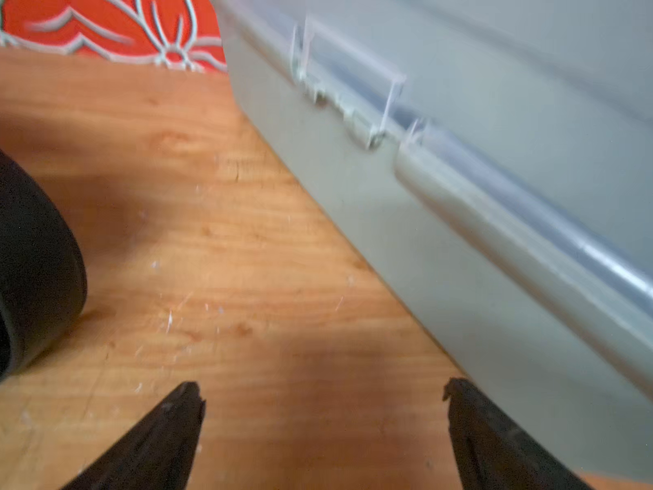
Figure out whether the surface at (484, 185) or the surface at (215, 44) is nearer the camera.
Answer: the surface at (484, 185)
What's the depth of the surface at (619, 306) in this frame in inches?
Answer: 3.3 in
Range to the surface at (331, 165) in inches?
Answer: 7.4 in
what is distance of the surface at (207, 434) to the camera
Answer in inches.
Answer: 5.6 in
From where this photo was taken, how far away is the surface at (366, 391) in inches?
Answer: 6.5 in
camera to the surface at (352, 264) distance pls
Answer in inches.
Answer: 8.5 in
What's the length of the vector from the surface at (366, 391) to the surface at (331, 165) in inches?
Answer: 5.4 in
